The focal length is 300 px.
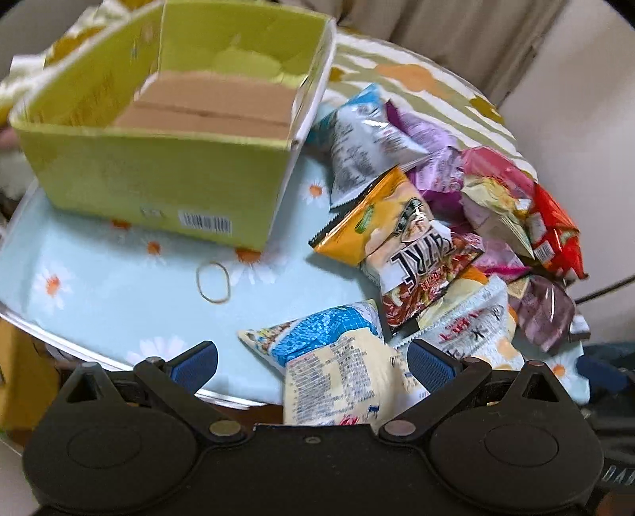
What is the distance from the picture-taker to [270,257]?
0.866 feet

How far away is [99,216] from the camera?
0.757 feet

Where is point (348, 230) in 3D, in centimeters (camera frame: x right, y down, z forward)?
(2.8, -3.7, 24.5)

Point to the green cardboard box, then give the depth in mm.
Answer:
(158, 174), 167 mm

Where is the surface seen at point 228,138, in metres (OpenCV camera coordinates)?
(-0.048, -0.075, 0.147)

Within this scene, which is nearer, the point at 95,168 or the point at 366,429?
the point at 366,429

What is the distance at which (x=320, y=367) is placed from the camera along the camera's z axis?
16.7cm

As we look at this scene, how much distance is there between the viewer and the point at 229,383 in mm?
208

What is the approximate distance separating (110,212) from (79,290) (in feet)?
0.247

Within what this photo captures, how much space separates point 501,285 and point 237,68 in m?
0.426

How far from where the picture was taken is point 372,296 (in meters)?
0.271

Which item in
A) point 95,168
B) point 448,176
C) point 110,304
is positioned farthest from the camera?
point 448,176

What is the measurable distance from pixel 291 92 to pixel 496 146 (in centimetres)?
80.9

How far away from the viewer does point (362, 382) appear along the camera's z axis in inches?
6.15

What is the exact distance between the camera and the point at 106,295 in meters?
0.209

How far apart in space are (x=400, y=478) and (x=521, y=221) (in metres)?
0.336

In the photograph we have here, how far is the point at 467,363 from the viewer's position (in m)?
0.093

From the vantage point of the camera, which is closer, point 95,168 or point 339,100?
point 95,168
